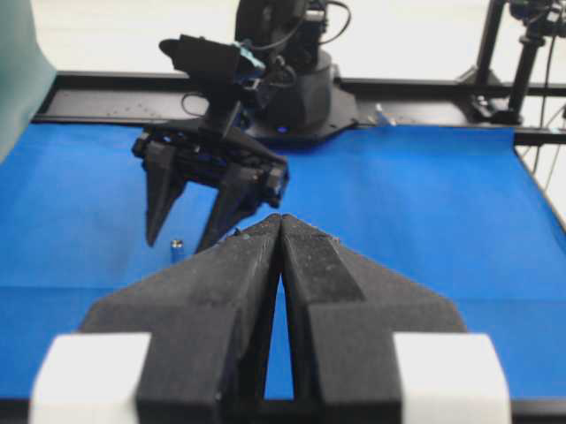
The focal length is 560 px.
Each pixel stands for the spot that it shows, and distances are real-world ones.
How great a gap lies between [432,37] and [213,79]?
2576 millimetres

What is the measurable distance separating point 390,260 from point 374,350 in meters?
0.515

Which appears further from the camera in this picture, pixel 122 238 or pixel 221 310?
pixel 122 238

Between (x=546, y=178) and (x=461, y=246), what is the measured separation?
234 millimetres

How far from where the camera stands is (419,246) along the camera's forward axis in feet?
1.894

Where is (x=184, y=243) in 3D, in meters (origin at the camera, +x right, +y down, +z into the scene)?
(-0.089, 0.035, 0.569)

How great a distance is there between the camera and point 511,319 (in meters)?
0.501

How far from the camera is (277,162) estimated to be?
1.542 ft

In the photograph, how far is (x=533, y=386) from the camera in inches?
17.42

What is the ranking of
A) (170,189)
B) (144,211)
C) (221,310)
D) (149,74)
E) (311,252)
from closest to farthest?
(221,310), (311,252), (170,189), (144,211), (149,74)

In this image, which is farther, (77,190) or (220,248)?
(77,190)

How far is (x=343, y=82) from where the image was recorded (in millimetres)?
868

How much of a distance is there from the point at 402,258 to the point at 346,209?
9.2cm

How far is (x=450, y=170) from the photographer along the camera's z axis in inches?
27.34

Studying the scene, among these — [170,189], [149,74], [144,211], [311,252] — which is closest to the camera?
[311,252]

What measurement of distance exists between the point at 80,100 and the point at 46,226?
0.986ft

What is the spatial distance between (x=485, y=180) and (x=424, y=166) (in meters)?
0.074

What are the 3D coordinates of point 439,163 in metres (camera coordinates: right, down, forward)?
(0.210, -0.056, 0.708)

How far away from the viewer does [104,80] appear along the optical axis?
34.04 inches

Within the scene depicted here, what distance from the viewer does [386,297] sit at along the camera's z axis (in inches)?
2.54

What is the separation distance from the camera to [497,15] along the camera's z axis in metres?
0.827

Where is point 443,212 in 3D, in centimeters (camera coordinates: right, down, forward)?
(19.0, 0.4, 62.5)

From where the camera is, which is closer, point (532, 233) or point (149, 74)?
point (532, 233)
